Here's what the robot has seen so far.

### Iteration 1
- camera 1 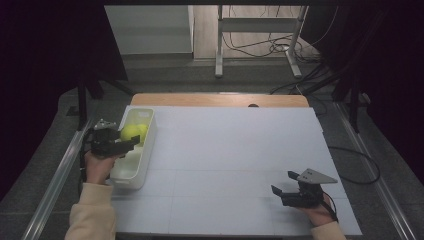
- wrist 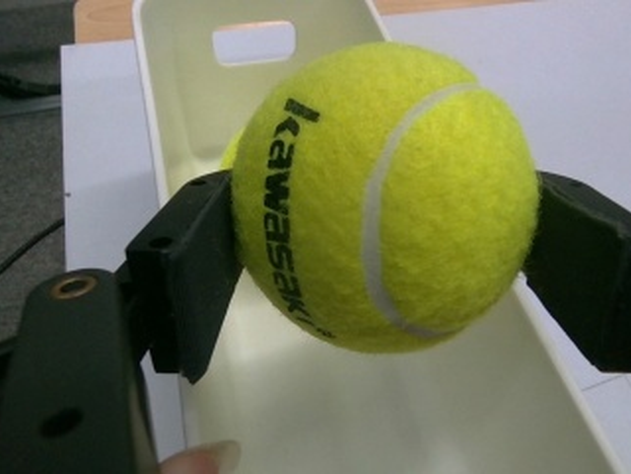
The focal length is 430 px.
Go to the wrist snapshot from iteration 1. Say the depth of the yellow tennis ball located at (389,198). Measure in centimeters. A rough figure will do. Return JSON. {"answer_cm": 6}

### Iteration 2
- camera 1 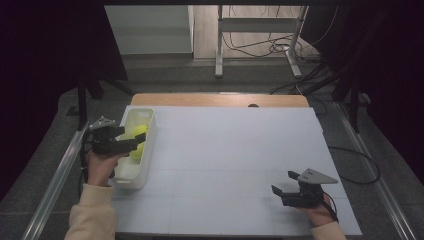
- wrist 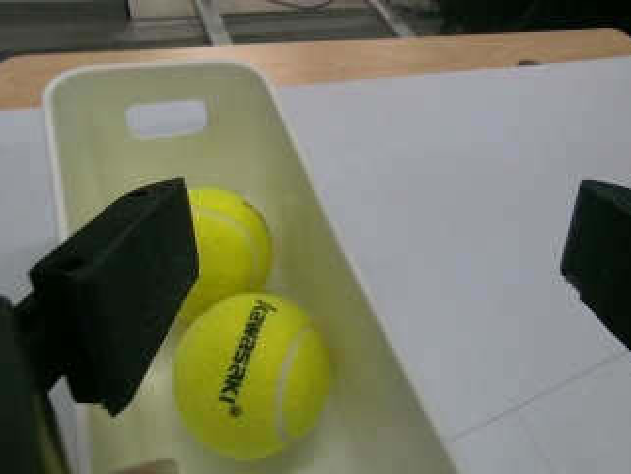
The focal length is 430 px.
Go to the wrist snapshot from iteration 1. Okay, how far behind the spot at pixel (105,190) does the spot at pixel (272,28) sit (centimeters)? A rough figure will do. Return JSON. {"answer_cm": 7}
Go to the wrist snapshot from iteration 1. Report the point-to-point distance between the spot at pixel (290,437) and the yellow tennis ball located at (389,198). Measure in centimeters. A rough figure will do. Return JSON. {"answer_cm": 15}

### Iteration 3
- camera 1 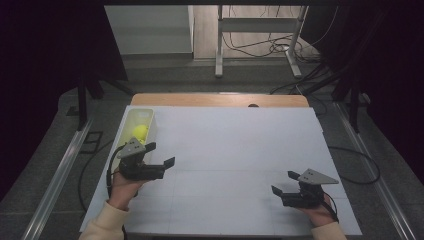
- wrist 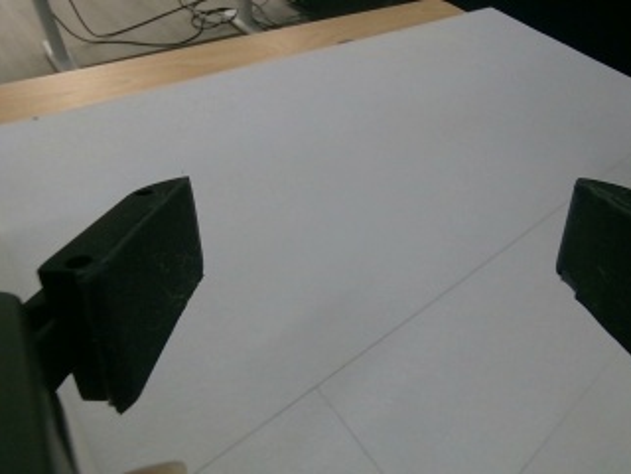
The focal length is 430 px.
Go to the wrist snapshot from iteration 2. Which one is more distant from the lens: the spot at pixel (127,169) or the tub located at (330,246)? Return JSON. {"answer": "spot at pixel (127,169)"}
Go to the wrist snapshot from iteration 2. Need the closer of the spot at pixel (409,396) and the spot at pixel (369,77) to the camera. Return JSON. {"answer": "spot at pixel (409,396)"}
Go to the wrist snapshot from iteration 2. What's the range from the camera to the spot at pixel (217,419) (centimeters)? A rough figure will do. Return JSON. {"answer_cm": 17}
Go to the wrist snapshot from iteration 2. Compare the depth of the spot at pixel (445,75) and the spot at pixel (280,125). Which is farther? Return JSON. {"answer": "spot at pixel (445,75)"}
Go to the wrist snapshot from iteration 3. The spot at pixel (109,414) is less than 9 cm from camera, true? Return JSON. {"answer": false}
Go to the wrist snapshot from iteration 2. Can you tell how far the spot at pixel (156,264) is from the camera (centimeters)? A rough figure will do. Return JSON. {"answer_cm": 8}
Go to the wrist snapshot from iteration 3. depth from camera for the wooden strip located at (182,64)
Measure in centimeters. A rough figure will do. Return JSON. {"answer_cm": 46}
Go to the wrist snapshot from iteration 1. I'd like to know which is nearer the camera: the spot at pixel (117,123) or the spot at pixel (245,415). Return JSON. {"answer": "spot at pixel (245,415)"}
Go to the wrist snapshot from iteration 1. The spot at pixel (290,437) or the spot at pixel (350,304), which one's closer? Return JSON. {"answer": "spot at pixel (350,304)"}
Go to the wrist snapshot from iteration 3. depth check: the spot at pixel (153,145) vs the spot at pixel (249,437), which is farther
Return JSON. {"answer": "spot at pixel (153,145)"}
